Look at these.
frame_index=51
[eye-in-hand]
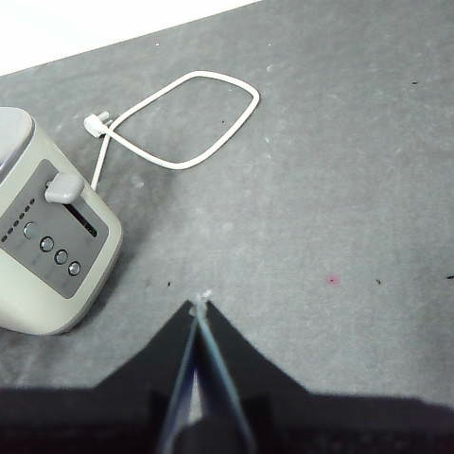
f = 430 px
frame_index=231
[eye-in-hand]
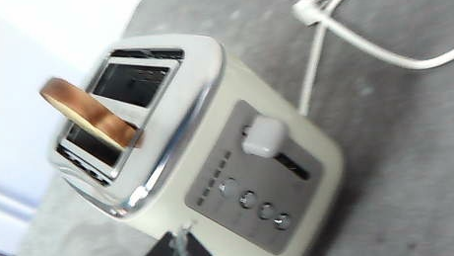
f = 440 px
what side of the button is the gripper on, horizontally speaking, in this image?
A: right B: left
B
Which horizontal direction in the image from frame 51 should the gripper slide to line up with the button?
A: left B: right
A
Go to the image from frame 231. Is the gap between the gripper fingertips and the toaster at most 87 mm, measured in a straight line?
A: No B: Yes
A
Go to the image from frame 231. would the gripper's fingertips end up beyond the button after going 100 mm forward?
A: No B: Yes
A
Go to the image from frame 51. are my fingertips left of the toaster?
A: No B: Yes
A
